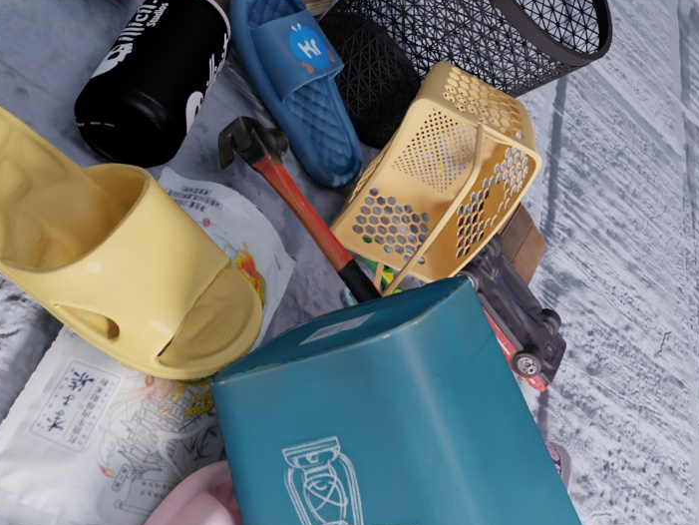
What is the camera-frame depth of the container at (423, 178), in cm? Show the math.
Edge pixels: (504, 92), (376, 286)
True span parallel to the image plane: about 20.4 cm
Span in pixels = sqrt((504 - 376)^2 + (286 - 92)^2) = 232 px
Focal length: about 910 px
Distance from the camera = focal length * true span / span in pixels = 910 * 20.4 / 232 = 80.0 cm
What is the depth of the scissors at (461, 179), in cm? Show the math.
Edge pixels: (483, 129), (439, 216)
True span parallel to the image plane: about 10.8 cm
Span in pixels = sqrt((483 - 439)^2 + (216 - 129)^2) = 97 px
Distance from the camera = focal length * true span / span in pixels = 910 * 10.8 / 97 = 101.3 cm
